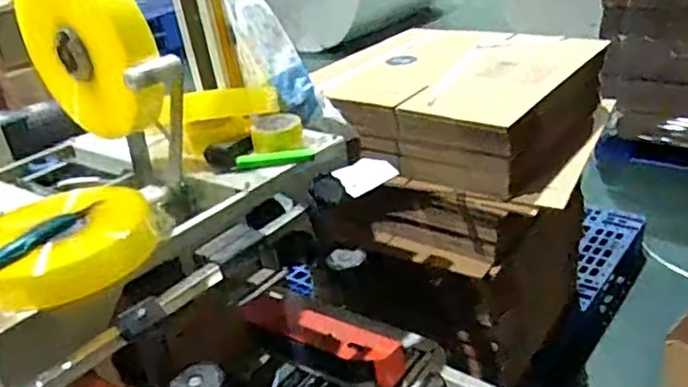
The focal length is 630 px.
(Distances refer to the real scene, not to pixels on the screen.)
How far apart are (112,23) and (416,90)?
0.68 meters

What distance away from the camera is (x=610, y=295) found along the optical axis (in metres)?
1.95

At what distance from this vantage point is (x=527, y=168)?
3.904 ft

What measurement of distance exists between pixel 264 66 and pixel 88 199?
0.50 metres

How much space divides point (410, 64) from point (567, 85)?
0.39 metres

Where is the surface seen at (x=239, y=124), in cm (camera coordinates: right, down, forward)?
(-19.1, -12.6, 121.0)

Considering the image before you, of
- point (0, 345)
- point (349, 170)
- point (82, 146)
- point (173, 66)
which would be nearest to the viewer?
point (0, 345)

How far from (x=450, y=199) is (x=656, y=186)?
1.78 metres

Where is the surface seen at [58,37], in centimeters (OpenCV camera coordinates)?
(-39.9, -21.9, 95.9)

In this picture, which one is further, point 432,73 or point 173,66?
point 432,73

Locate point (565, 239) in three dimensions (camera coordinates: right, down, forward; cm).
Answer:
(69.6, 14.2, 189.2)

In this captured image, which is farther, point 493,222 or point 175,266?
point 493,222

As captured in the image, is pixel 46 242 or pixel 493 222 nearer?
pixel 46 242

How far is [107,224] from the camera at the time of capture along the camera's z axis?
909 millimetres

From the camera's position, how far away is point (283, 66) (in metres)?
1.32

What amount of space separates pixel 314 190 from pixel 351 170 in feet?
0.54

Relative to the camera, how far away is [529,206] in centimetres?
117.0

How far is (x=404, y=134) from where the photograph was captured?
1294 mm

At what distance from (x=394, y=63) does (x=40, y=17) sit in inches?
31.06

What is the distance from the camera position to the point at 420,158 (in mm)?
1298

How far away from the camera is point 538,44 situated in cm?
148.1

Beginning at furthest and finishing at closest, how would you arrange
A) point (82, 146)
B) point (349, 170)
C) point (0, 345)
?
point (82, 146) > point (349, 170) > point (0, 345)

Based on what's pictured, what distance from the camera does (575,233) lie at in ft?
6.29
